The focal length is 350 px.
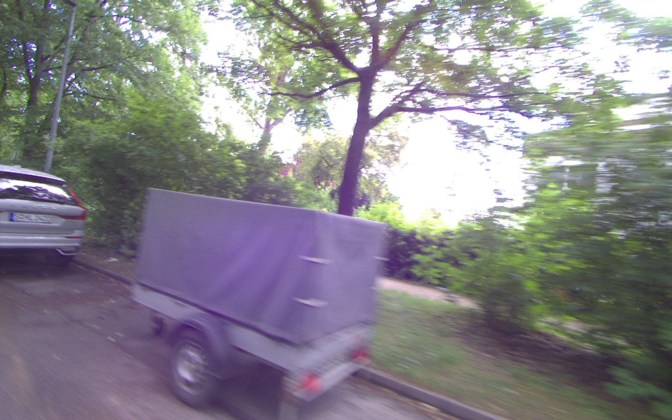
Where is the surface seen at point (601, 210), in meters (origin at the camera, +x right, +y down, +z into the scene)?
(2.98, -0.09, 3.90)

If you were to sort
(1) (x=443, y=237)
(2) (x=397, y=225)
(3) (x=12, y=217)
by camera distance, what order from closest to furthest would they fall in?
(3) (x=12, y=217) → (1) (x=443, y=237) → (2) (x=397, y=225)

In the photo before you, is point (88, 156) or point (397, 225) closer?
point (88, 156)

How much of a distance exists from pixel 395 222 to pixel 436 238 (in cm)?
140

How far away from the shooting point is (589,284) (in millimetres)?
4040

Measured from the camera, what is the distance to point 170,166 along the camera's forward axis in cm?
889

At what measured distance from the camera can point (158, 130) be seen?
24.4 ft

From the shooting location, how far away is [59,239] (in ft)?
18.3

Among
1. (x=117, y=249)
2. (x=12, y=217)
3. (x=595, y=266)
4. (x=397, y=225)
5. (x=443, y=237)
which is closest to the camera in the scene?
(x=595, y=266)

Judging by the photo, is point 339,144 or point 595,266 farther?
point 339,144

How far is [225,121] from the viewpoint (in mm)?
11766

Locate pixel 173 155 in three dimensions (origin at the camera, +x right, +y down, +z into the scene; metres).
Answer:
(-3.50, -1.32, 7.38)

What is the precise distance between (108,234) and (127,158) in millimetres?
2337

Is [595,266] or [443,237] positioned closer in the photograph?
[595,266]

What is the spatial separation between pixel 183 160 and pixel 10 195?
290cm

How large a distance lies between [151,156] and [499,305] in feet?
22.9

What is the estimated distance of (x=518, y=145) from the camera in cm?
363

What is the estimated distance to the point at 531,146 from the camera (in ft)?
12.0

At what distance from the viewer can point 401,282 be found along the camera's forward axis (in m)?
9.90

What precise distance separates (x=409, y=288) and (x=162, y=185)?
21.8 feet

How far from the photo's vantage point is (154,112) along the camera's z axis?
281 inches

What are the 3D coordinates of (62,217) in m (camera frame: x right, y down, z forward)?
(-4.51, -0.03, 5.65)

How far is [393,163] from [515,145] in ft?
42.9
